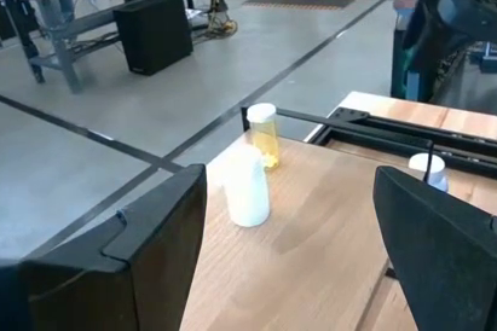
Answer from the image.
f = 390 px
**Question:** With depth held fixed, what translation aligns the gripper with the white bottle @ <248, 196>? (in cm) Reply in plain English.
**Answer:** Shift 2.2 centimetres left and 10.6 centimetres down.

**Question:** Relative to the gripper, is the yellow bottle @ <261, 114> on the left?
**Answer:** yes

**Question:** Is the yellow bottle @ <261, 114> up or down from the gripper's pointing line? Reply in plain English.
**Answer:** Go down.

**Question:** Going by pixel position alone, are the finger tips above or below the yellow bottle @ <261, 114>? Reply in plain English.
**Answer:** The finger tips appear below the yellow bottle @ <261, 114> in the image.

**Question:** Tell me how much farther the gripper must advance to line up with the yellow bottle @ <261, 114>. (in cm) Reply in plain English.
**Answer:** About 24.3 centimetres.

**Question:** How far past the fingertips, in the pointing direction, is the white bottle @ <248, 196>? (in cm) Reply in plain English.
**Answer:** About 16.8 centimetres along the axis.

